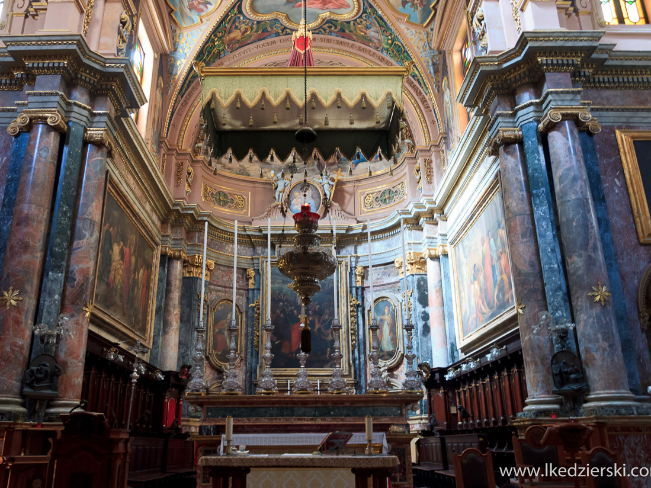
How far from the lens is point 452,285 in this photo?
1330 cm

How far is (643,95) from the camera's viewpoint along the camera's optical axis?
9343 mm

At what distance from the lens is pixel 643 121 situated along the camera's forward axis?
360 inches

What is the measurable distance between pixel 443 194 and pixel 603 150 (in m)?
4.93

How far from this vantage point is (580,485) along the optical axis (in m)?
4.67

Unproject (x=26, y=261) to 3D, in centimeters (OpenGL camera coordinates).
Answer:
(-412, -24, -761)

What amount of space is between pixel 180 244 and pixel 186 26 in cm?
537

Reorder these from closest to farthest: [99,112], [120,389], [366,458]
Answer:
1. [366,458]
2. [99,112]
3. [120,389]

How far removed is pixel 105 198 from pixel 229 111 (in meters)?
2.65

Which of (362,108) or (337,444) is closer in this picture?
(337,444)

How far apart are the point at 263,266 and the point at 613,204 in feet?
31.2

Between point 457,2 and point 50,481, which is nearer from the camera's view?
point 50,481

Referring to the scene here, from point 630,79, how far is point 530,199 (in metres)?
2.87

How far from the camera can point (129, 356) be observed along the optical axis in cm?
1094

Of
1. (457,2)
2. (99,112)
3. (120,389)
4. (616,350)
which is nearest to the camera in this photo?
(616,350)

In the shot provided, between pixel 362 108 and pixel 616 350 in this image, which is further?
pixel 362 108

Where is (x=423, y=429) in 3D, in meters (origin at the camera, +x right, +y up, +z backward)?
(2.27, -4.30, -13.12)

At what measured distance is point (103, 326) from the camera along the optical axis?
31.5 feet

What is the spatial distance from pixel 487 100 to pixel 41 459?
8.18 metres

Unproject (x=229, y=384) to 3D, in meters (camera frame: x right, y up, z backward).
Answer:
(-1.22, -1.79, -7.12)

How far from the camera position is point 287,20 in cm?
1510

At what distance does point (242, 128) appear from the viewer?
10358mm

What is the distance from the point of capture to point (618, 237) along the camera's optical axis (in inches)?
331
